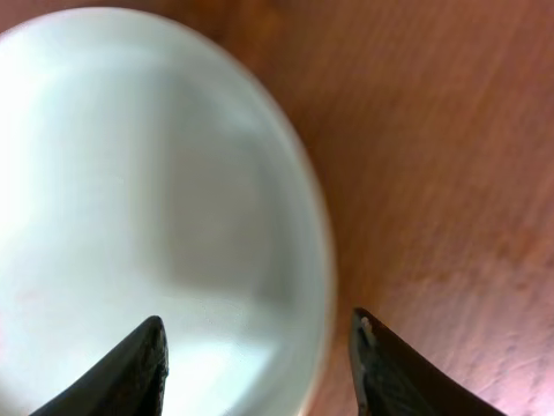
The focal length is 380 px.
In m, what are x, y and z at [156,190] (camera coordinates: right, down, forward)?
(-0.048, -0.007, 0.145)

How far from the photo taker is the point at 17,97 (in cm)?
15.0

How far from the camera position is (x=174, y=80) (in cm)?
13.9

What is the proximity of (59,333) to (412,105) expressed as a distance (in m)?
0.17

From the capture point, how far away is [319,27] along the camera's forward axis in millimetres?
131

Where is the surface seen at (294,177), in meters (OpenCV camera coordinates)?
(0.006, -0.011, 0.130)

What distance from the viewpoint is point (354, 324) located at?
3.61 inches

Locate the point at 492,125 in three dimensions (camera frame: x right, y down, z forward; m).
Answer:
(0.065, -0.025, 0.118)

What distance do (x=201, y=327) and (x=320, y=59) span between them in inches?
4.24

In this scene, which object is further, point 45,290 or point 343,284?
point 45,290

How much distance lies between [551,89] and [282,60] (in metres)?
0.08

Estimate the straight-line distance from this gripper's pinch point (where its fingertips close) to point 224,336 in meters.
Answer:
0.05

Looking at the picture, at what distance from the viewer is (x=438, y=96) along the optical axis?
4.79 inches

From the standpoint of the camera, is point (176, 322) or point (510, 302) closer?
point (510, 302)

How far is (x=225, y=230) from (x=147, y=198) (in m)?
0.04

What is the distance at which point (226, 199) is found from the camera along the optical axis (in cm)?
13.8

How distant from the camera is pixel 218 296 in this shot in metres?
0.14

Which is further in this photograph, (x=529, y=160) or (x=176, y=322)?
(x=176, y=322)

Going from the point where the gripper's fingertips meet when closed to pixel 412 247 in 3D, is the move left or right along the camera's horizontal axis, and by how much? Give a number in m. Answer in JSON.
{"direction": "right", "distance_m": 0.051}

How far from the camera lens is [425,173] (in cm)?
12.3

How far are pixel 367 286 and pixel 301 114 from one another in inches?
2.47

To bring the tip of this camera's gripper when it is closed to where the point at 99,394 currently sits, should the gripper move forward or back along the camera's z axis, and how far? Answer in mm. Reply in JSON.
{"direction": "back", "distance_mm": 37}

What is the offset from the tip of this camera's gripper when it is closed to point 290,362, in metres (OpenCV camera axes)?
(0.012, 0.020, 0.039)

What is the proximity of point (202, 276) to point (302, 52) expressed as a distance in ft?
0.29

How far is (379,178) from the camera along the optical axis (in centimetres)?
12.7
